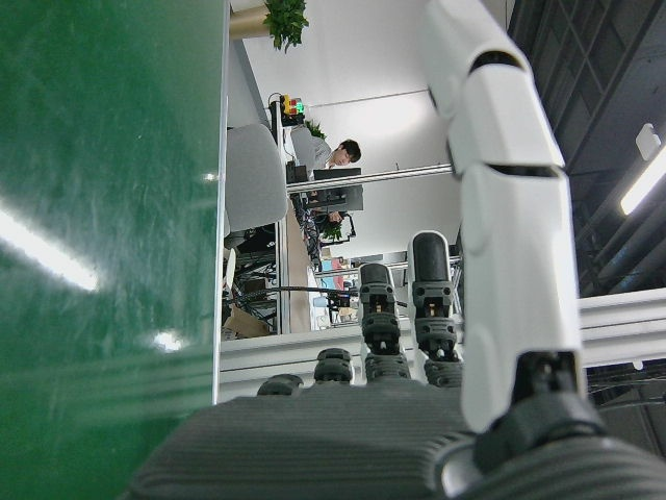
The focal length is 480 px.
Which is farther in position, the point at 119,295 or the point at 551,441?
the point at 119,295

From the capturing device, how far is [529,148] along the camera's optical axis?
75 mm

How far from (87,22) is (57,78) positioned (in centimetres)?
5.2

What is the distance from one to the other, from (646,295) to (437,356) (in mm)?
332

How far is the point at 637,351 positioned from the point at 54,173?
481 mm

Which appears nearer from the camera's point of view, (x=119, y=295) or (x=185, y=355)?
(x=119, y=295)

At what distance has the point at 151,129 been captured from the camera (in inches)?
11.24

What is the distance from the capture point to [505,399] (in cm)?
6.7

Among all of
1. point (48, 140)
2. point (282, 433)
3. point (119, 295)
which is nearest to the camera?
point (282, 433)

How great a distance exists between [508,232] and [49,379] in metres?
0.158

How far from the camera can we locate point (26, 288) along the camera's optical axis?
0.156 meters

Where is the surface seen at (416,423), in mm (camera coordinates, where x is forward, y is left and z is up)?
(87, -15, -31)

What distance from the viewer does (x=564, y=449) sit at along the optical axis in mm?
62

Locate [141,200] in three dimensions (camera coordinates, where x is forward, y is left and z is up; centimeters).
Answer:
(25.7, 10.3, 2.8)

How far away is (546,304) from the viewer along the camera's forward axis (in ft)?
0.219

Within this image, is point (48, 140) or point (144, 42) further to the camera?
point (144, 42)

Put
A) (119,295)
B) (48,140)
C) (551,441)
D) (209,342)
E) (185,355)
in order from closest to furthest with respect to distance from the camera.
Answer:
(551,441) < (48,140) < (119,295) < (185,355) < (209,342)

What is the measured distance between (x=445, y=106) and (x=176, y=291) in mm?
239

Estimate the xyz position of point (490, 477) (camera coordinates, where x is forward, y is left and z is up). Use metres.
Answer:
(0.066, -0.021, -0.031)

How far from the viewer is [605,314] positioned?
44.1 cm

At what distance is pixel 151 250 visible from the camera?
26.3 centimetres

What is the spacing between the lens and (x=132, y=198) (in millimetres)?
248

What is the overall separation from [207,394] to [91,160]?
7.06 inches
